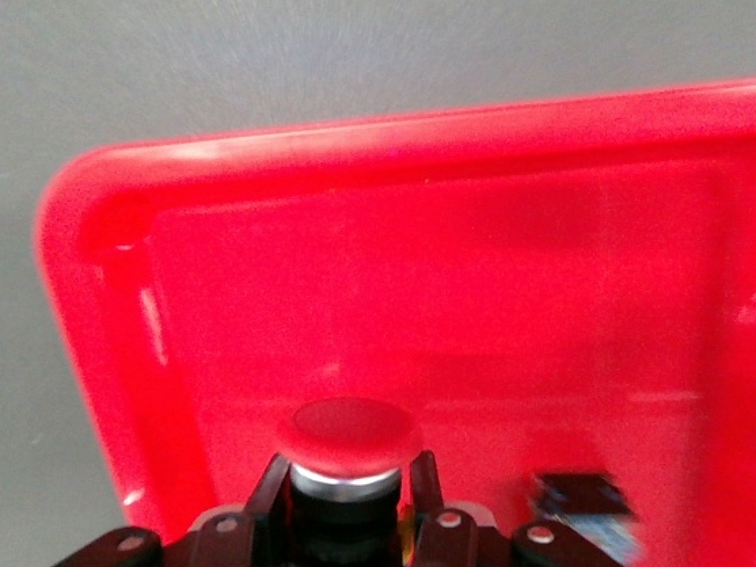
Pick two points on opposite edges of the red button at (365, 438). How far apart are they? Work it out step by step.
True span: about 3.7 cm
Edge pixels: (280, 438), (420, 438)
Span in the image = 420 - 280 = 140 px
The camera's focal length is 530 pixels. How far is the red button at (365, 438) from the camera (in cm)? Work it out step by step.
Distance = focal length * true span / span in the image = 530 * 3.7 / 140 = 14.0 cm
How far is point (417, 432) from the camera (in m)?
0.145
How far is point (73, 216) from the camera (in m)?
0.169
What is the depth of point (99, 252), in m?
0.179
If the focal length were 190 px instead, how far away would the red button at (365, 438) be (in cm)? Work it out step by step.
Distance = focal length * true span / span in the image = 190 * 3.7 / 140 = 5.0 cm
